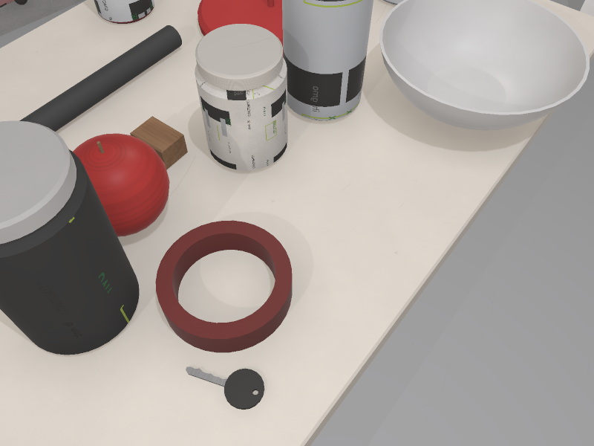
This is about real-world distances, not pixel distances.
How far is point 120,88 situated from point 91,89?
3.9 centimetres

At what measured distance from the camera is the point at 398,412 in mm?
1050

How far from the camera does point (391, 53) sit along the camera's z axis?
1.750ft

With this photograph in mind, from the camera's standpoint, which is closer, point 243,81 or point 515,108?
point 243,81

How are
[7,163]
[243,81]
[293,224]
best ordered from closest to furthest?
[7,163]
[243,81]
[293,224]

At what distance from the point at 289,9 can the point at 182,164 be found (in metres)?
0.17

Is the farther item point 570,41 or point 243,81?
point 570,41

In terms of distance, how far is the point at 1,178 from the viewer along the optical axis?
11.02 inches

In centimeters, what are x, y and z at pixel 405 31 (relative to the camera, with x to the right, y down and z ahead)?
(11.1, -19.7, 55.2)

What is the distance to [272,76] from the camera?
41.4cm

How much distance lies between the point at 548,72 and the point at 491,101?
2.38 inches

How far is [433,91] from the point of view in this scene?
54.5 centimetres

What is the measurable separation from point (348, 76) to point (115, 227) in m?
0.24

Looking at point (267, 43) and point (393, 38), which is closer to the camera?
point (267, 43)

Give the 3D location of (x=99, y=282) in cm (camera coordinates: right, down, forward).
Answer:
(-12.5, 3.7, 33.7)

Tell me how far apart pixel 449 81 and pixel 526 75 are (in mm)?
76

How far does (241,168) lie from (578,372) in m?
0.95

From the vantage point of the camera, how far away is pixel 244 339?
14.72 inches

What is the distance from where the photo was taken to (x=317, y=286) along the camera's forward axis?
41.8cm

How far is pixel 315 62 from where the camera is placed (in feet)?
1.52

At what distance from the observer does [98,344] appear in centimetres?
37.8

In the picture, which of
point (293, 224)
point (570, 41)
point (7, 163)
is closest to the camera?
point (7, 163)

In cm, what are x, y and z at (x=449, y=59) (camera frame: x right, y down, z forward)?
(16.3, -17.5, 57.2)
